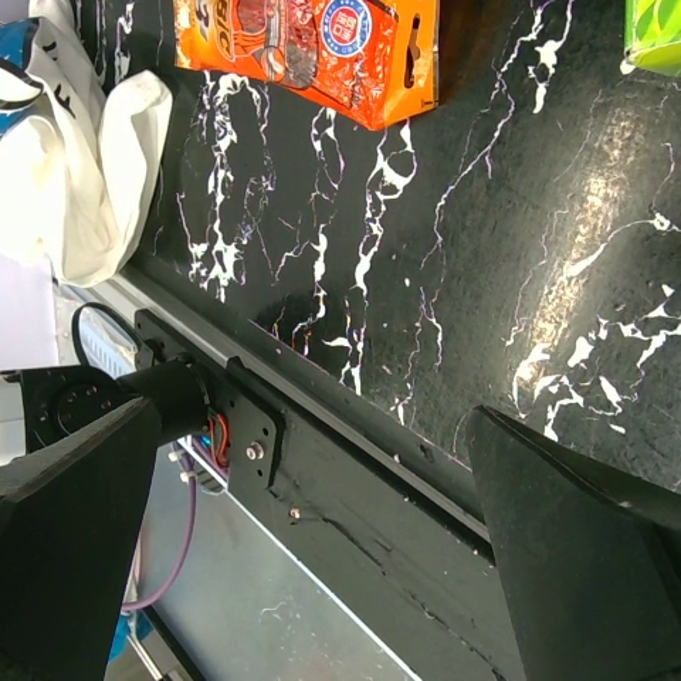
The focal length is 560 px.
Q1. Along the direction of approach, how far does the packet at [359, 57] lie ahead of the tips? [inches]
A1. 7.1 in.

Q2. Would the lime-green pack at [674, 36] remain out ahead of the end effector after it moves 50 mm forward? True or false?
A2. True.

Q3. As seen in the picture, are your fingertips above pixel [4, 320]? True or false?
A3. False.

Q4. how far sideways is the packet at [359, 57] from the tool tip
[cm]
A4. Right: 2.4 cm.

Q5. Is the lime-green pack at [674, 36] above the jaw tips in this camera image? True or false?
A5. True.

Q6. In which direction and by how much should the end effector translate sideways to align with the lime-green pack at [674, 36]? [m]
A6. Right: 0.097 m.

